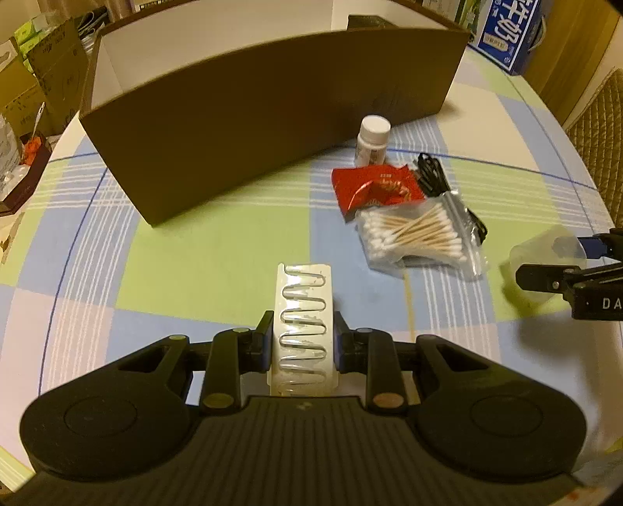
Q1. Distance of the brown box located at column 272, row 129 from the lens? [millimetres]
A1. It's roughly 204 millimetres from the lens.

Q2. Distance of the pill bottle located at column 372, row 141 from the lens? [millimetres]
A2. It's roughly 225 millimetres from the lens.

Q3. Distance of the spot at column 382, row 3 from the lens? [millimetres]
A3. It's roughly 264 millimetres from the lens.

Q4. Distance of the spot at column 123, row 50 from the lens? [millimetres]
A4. It's roughly 249 millimetres from the lens.

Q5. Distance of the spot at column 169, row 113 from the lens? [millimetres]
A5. It's roughly 148 millimetres from the lens.

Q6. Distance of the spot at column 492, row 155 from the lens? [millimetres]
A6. It's roughly 275 millimetres from the lens.

